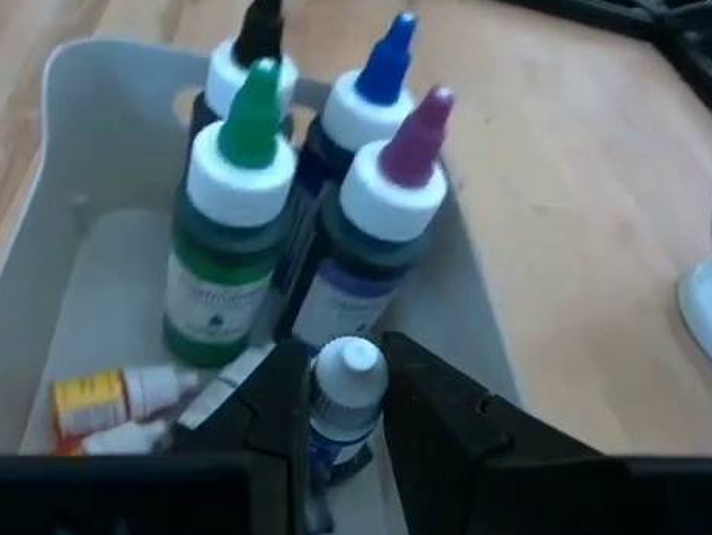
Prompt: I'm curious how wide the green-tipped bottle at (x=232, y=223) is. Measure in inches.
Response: Close to 1.2 inches.

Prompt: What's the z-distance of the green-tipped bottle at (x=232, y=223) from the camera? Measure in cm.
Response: Estimated at 13.1 centimetres.

